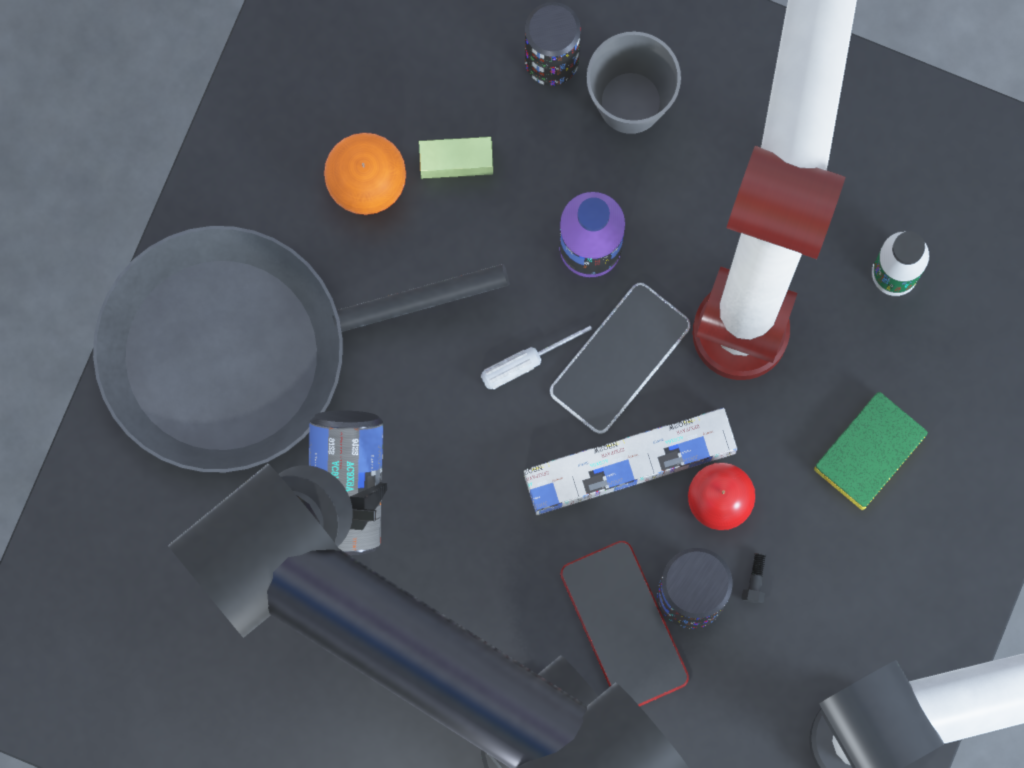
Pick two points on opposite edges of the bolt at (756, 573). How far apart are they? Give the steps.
Physical size ~ 4.9 cm
Edges: (752, 602), (760, 553)
Size in pixels = sqrt((760 - 752)**2 + (602 - 553)**2) = 50 px
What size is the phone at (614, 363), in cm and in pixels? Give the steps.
Physical size ~ 14.3 cm
Edges: (574, 414), (666, 301)
Size in pixels = sqrt((666 - 574)**2 + (414 - 301)**2) = 146 px
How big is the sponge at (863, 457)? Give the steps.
Physical size ~ 10.0 cm
Edges: (837, 489), (903, 411)
Size in pixels = sqrt((903 - 837)**2 + (489 - 411)**2) = 102 px
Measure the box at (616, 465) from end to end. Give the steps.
Physical size ~ 20.1 cm
Edges: (530, 492), (730, 430)
Size in pixels = sqrt((730 - 530)**2 + (492 - 430)**2) = 209 px
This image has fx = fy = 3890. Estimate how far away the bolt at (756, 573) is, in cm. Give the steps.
Depth = focal length * physical size / size in pixels = 3890 * 4.9 / 50 = 381.2 cm
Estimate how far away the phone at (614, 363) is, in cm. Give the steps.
Depth = focal length * physical size / size in pixels = 3890 * 14.3 / 146 = 381.0 cm
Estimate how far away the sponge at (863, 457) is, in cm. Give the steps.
Depth = focal length * physical size / size in pixels = 3890 * 10.0 / 102 = 381.4 cm
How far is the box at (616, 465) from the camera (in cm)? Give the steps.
Depth = focal length * physical size / size in pixels = 3890 * 20.1 / 209 = 374.1 cm
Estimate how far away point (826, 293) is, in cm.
378.7
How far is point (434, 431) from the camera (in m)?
3.768
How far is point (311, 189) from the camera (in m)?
3.803
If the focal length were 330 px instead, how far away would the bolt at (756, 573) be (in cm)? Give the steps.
Depth = focal length * physical size / size in pixels = 330 * 4.9 / 50 = 32.3 cm
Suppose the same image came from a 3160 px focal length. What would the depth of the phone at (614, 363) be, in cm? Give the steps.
Depth = focal length * physical size / size in pixels = 3160 * 14.3 / 146 = 309.5 cm
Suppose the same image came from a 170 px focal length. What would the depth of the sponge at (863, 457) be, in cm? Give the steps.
Depth = focal length * physical size / size in pixels = 170 * 10.0 / 102 = 16.7 cm
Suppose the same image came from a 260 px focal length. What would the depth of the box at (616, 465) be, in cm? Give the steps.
Depth = focal length * physical size / size in pixels = 260 * 20.1 / 209 = 25.0 cm
